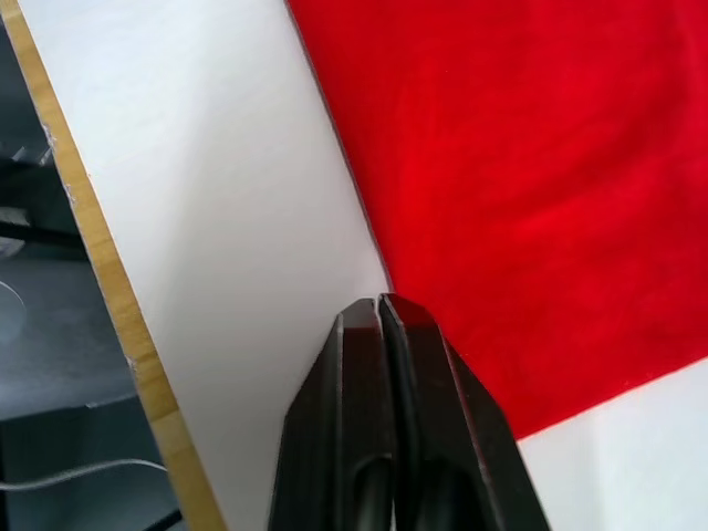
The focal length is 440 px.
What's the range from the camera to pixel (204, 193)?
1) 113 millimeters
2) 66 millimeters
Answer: 1
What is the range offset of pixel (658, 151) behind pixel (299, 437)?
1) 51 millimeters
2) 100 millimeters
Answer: 1
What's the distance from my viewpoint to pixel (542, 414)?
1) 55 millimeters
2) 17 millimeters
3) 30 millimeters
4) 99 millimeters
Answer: 4
